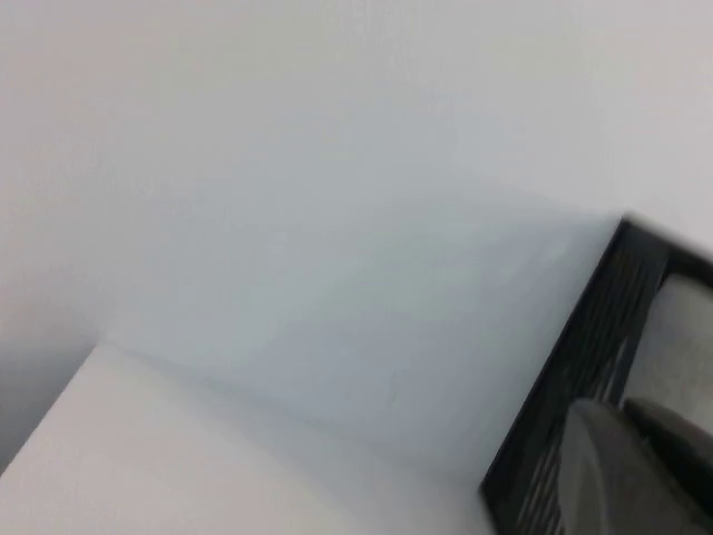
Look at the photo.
1. I want to know how far the point at (184, 515) is from the camera. Report lengths in meters. No need to be exact.
~0.44m
2. Report the depth value at the point at (433, 425). Report lengths in meters. No need to be exact.
~0.65m
3. Range to the point at (438, 129), in meters? No need to be exact.
~0.54m
4. Calculate the distance from the point at (283, 206) to the point at (433, 425). Report lengths in meters. No need to be exact.
~0.26m
